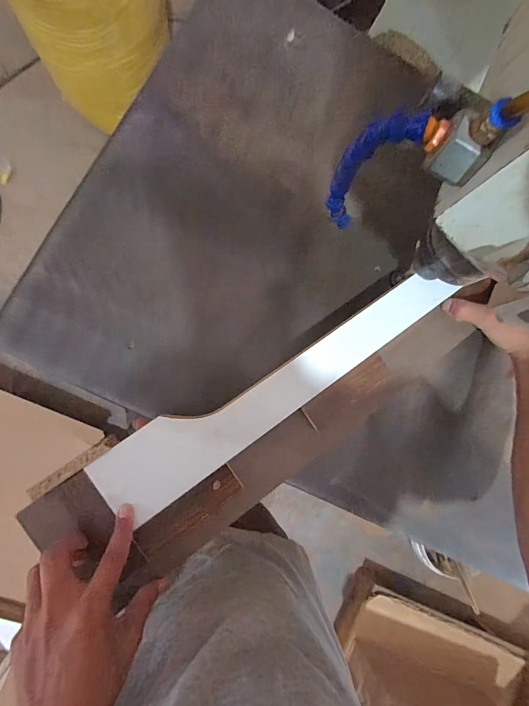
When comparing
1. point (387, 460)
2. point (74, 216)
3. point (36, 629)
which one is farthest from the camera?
point (387, 460)

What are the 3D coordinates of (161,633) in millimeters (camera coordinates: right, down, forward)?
(-102, 277, 318)

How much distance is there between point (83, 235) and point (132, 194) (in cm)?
7.2

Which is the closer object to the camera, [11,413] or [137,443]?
[137,443]

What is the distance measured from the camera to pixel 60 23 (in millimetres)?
849

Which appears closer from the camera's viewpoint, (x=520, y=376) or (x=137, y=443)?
(x=137, y=443)

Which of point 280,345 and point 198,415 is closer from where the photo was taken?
point 198,415

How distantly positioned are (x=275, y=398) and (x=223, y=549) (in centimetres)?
25.1

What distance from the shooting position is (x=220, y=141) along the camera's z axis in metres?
0.392

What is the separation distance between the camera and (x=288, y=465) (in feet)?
1.190

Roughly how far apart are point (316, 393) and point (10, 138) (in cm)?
155.6

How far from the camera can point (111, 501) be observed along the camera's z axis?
31.6 cm

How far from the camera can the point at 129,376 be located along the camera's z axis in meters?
0.350

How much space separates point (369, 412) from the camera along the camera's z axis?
15.02 inches

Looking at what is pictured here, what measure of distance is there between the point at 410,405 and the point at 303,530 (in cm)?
113.4

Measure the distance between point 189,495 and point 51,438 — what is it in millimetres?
1704

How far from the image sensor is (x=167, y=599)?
35.9cm

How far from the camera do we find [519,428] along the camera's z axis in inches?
14.02

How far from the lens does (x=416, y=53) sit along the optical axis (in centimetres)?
78.2

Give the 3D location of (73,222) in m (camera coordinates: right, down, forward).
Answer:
(-0.213, -0.145, 0.359)

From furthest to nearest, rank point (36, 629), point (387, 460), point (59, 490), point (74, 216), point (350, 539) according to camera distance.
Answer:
point (350, 539) > point (387, 460) > point (74, 216) > point (59, 490) > point (36, 629)

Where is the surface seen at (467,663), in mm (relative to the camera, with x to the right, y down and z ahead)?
(743, 1138, 1183)
